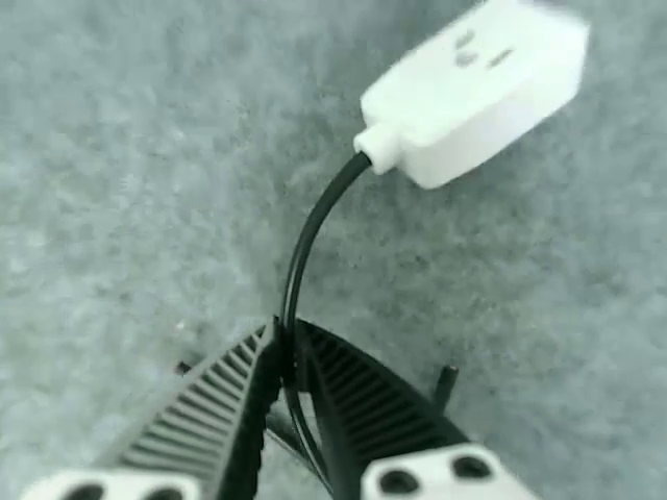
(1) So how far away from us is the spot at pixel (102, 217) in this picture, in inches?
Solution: It's 5.6 in away.
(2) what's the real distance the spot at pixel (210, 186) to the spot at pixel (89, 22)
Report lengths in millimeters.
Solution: roughly 58 mm
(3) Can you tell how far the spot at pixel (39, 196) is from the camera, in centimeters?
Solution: It's roughly 14.2 cm from the lens.
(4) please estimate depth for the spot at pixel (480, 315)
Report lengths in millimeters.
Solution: It's 145 mm away.
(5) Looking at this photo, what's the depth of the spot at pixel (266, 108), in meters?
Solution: Maybe 0.141 m.
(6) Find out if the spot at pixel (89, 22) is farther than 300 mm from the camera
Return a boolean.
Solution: false
